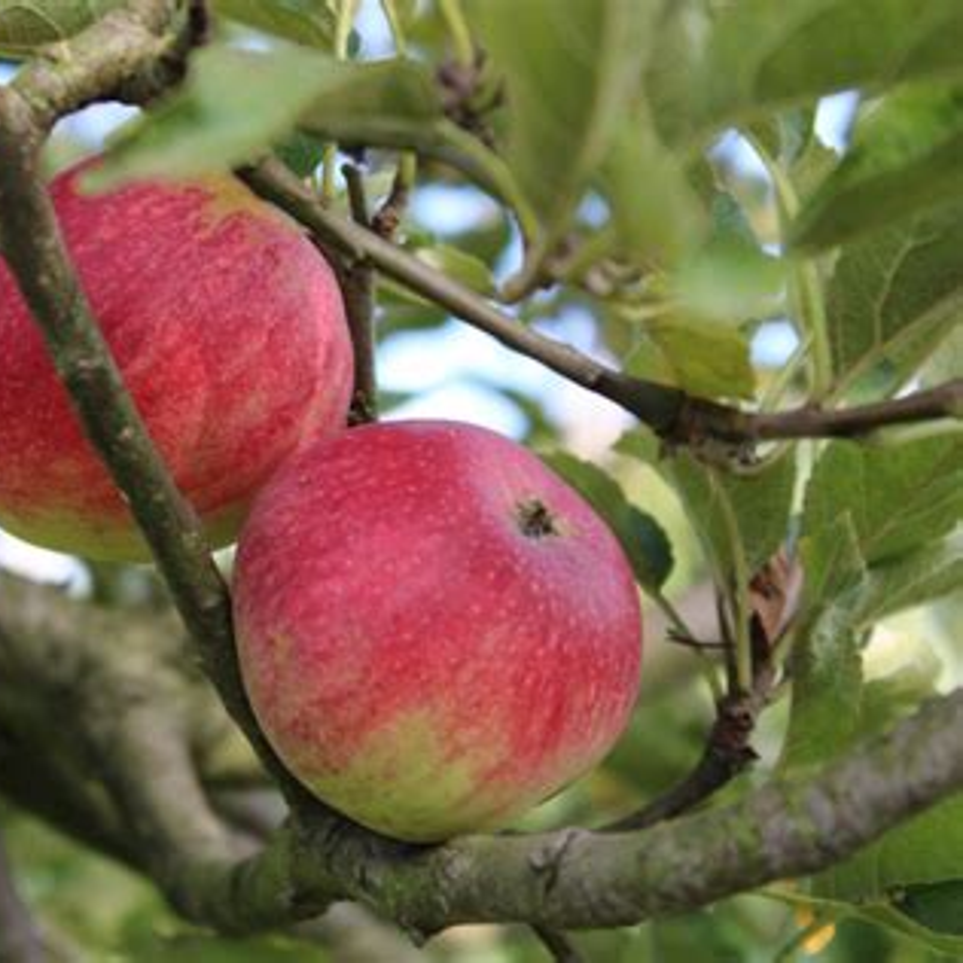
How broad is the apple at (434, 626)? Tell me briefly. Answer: Something like 7.4cm.
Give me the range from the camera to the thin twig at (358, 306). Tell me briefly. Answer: Roughly 62.3cm from the viewpoint.
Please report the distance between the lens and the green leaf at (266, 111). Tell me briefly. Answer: Somewhere near 46.0cm.
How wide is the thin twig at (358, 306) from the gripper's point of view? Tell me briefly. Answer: Somewhere near 0.6cm.
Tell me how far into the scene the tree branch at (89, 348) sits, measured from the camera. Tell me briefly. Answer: Somewhere near 53.3cm.
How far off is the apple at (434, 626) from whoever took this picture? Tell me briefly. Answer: It's roughly 56.4cm from the lens.
